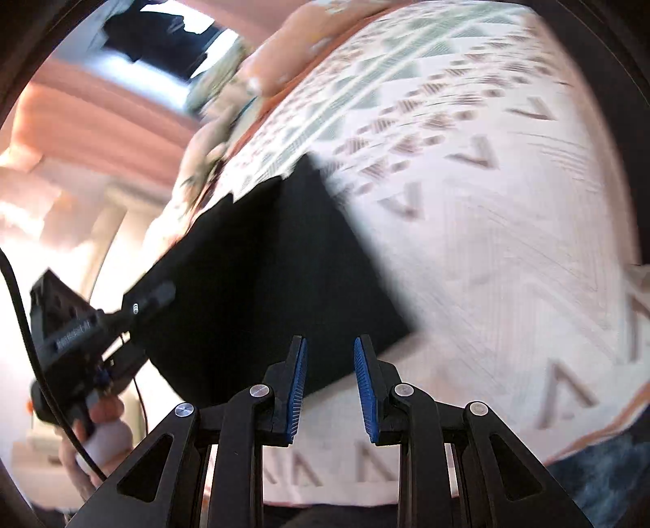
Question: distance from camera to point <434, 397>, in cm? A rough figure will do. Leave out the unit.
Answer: 13

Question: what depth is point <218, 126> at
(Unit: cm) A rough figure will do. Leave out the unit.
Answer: 109

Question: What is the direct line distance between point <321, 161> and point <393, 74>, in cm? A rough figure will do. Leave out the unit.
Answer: 19

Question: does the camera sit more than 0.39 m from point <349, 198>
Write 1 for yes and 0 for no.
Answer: 0

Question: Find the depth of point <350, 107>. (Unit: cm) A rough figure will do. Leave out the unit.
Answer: 33

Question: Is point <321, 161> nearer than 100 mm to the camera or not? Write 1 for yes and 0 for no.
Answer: 0

